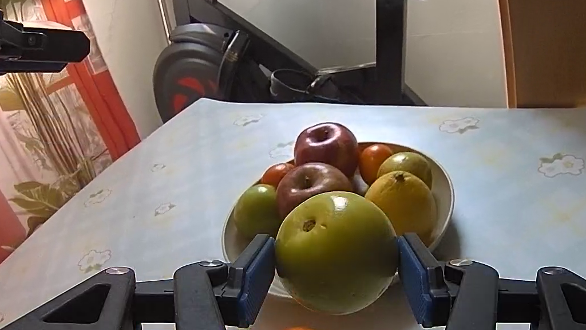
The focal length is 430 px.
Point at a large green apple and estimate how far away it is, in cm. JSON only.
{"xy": [335, 243], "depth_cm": 12.6}
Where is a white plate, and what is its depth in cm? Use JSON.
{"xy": [443, 179], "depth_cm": 34.7}
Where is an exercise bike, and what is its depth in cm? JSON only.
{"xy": [220, 57], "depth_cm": 107.6}
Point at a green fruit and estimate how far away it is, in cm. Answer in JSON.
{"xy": [256, 212], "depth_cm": 35.0}
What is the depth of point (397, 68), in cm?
90.4
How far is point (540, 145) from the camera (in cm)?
39.1
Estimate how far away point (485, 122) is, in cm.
45.4
